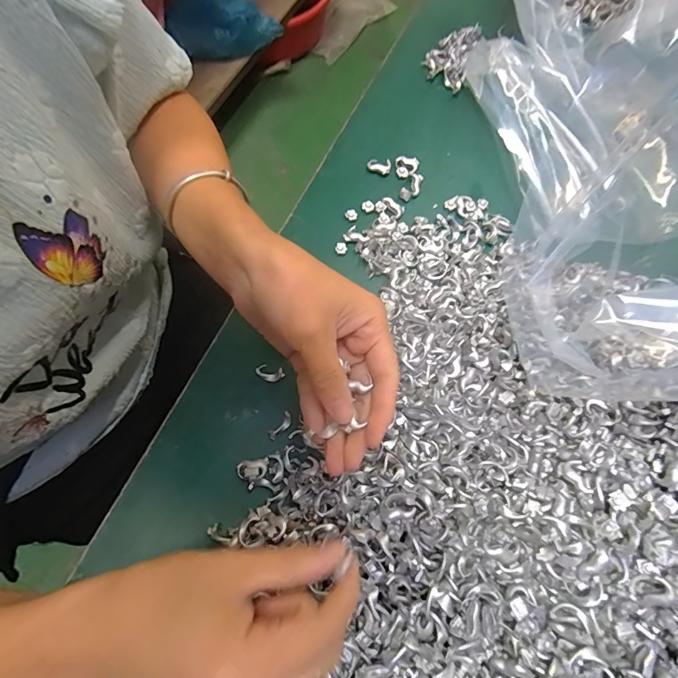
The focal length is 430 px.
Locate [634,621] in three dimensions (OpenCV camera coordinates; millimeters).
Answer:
(141, 134, 203)

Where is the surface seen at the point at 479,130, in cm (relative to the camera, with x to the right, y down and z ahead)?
(12.7, -18.8, 38.4)

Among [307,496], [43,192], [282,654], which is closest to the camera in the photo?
[282,654]

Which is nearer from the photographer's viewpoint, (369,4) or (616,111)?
(616,111)

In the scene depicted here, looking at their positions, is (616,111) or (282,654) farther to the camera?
(616,111)

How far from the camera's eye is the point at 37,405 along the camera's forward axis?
0.250m

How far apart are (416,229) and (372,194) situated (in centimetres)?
4.8

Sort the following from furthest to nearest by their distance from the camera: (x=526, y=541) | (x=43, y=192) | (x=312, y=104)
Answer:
1. (x=312, y=104)
2. (x=526, y=541)
3. (x=43, y=192)

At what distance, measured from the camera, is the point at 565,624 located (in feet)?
0.678

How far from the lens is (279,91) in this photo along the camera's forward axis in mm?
1382

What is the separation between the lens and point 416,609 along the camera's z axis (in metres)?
0.224

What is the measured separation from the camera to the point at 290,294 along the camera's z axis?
22.0cm

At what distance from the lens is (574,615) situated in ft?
0.666

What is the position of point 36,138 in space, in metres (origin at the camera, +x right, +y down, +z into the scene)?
(-0.139, -0.092, 0.196)

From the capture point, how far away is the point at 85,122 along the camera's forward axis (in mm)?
237

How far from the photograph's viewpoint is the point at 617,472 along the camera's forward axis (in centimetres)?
23.7

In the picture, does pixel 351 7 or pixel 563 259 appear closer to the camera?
pixel 563 259

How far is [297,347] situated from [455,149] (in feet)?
0.858

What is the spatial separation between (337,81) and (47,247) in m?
1.414

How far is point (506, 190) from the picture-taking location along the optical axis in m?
0.356

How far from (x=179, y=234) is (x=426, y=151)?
8.90 inches

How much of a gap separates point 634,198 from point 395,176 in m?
0.200

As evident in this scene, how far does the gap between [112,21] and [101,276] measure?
0.129 meters
